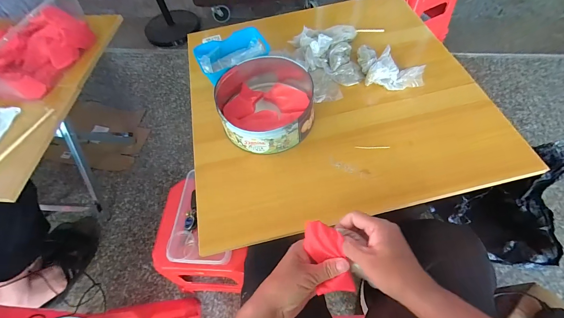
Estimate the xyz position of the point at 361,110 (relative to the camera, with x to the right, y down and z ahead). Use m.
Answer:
(0.165, -0.101, 0.564)

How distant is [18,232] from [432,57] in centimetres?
108.6

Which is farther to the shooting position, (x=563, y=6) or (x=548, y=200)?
(x=563, y=6)

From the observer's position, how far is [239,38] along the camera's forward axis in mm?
621

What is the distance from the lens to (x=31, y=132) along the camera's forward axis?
0.60 m

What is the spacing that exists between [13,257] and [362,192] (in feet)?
2.83

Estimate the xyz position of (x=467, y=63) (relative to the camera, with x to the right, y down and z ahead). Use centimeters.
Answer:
(92.8, -47.4, 134.6)

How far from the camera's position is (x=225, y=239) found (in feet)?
1.45

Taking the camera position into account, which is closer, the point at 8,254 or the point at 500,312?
the point at 500,312

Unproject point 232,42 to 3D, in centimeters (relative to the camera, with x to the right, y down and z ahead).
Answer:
(-11.3, -26.6, 61.8)

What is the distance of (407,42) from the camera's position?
685 millimetres

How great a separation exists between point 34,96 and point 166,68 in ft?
2.93

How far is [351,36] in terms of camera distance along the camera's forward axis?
2.099ft

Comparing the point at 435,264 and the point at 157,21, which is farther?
the point at 157,21

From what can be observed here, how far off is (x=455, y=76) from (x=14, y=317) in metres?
1.33

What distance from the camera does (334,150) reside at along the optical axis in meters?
0.51

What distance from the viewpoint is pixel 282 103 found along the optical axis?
1.868ft

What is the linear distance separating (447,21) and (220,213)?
140.0 centimetres

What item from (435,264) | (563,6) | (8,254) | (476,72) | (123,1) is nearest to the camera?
(435,264)

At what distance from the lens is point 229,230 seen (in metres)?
0.45

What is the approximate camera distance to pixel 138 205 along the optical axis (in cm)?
106.4

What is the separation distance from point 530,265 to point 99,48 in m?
1.17

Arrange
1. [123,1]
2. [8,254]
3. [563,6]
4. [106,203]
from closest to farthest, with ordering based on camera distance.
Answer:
[8,254] → [106,203] → [563,6] → [123,1]
